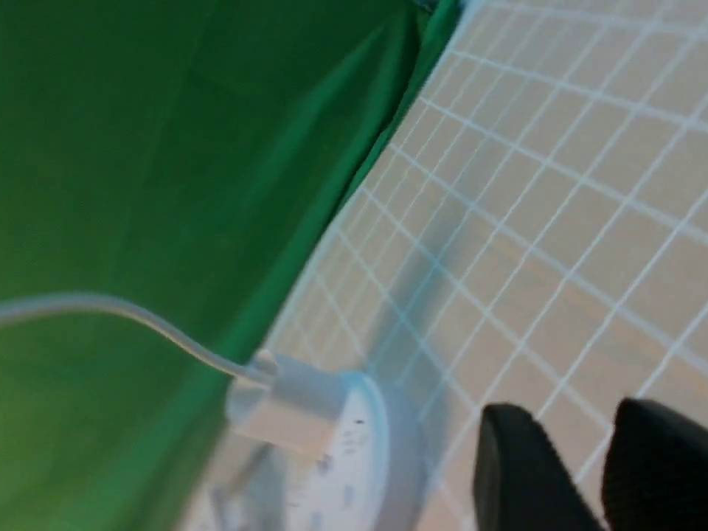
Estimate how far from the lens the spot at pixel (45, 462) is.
706mm
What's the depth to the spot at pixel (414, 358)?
449mm
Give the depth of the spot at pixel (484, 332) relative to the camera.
403mm
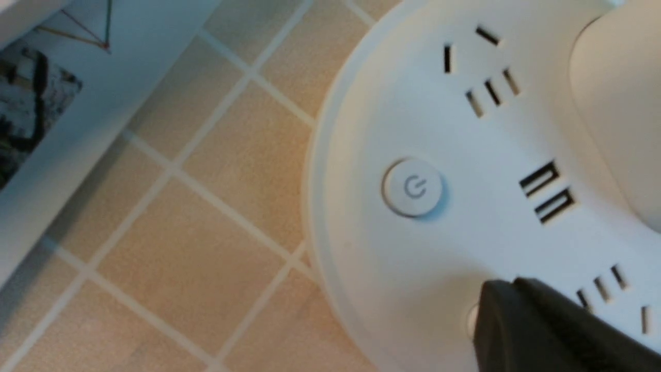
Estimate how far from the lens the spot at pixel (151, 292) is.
141mm
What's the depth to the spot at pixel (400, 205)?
120mm
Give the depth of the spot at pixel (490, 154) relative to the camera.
125mm
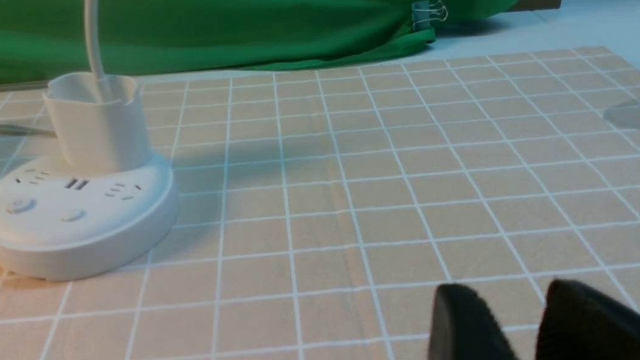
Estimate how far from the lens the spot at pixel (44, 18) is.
584mm
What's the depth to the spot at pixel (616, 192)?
425mm
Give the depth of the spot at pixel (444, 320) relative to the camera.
107mm
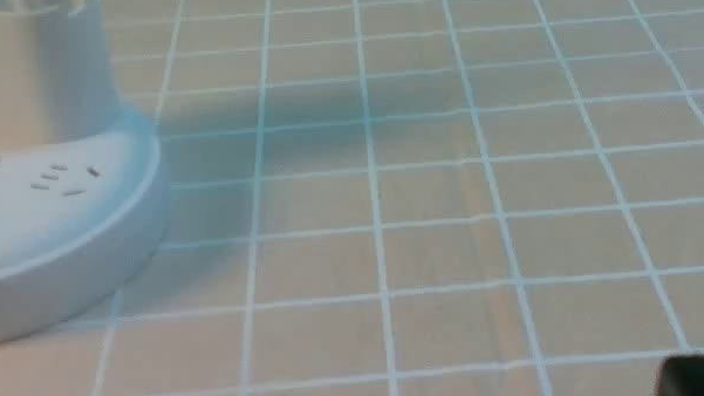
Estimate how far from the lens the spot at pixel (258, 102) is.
489mm
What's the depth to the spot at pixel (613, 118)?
460mm
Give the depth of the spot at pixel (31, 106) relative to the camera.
400mm
